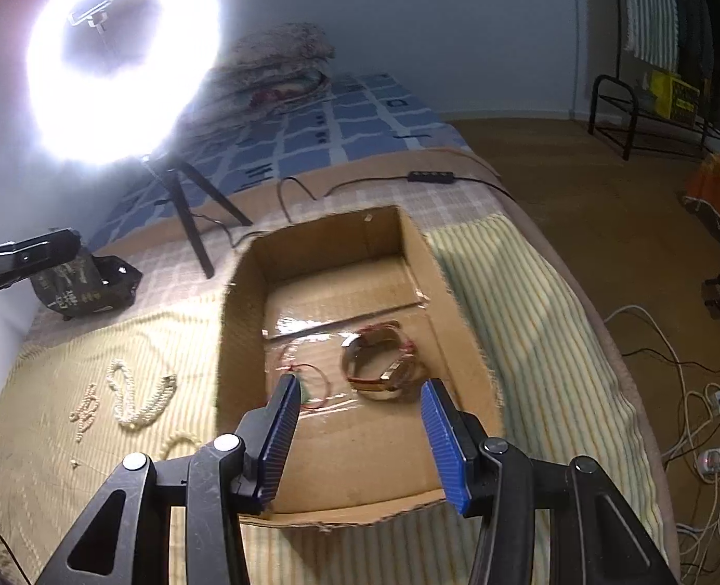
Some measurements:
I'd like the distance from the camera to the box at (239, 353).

About 25.0 centimeters

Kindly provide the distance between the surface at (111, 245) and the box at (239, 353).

About 59.8 centimeters

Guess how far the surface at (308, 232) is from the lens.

About 31.9 centimeters

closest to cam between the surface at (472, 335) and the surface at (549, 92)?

The surface at (472, 335)

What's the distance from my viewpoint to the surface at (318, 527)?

About 13.2 centimeters

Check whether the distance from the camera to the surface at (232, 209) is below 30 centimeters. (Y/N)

N

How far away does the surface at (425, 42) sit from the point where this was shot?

About 118.6 centimeters

